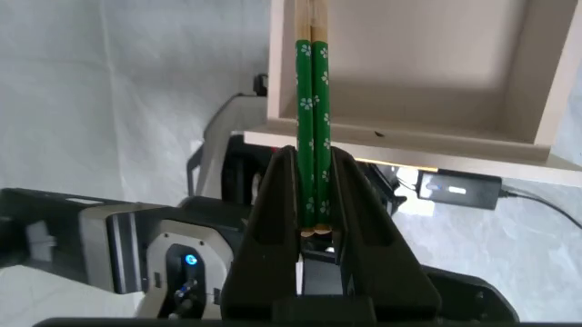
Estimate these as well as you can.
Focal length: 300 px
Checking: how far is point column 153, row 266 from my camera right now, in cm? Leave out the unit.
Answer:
35.4
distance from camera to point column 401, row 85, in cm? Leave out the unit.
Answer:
51.7
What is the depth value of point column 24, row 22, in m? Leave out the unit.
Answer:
0.833
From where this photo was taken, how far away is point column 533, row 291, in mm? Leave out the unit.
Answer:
872
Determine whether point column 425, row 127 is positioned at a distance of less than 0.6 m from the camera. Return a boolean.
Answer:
True
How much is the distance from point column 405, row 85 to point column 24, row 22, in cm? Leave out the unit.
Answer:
103.7
